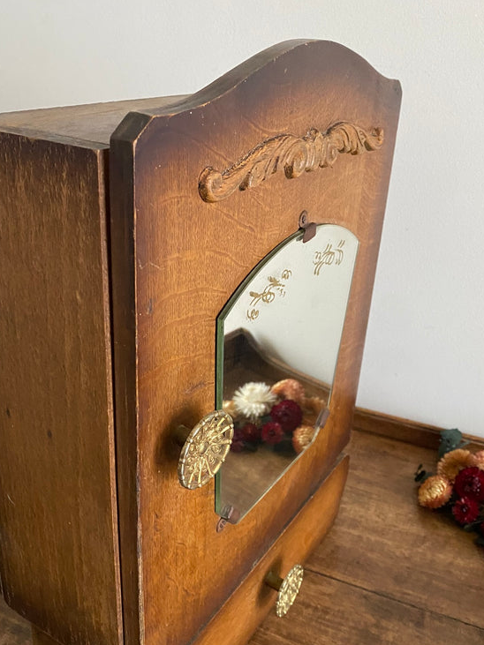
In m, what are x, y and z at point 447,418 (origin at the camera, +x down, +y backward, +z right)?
(0.18, -1.18, 0.39)

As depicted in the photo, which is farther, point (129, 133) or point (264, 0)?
point (264, 0)

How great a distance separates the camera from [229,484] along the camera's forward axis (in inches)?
24.2

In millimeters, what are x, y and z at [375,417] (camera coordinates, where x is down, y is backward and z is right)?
(184, -1215, 258)

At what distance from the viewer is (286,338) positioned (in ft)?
2.12

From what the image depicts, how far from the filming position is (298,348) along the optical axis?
0.68 m

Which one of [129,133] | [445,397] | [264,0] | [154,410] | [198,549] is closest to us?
[129,133]

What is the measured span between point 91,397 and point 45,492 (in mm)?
137

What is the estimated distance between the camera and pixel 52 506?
556 mm

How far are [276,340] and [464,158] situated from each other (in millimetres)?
555

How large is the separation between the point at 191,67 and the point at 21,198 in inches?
27.1

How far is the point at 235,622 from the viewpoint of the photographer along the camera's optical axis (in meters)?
0.72

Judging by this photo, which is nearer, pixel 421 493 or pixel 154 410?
pixel 154 410

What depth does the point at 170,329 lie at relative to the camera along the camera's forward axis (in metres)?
0.47

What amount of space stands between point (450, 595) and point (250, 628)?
29 cm

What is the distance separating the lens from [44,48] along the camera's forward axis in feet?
3.64

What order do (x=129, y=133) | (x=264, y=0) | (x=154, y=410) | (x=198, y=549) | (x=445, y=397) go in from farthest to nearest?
1. (x=445, y=397)
2. (x=264, y=0)
3. (x=198, y=549)
4. (x=154, y=410)
5. (x=129, y=133)

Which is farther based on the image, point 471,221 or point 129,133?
point 471,221

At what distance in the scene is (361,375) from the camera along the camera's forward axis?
122 cm

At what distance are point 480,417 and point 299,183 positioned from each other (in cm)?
75

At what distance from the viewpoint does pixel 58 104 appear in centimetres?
114

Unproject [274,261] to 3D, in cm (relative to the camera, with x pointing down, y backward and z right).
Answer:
(-5, -57, 3)

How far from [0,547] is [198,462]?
27 cm
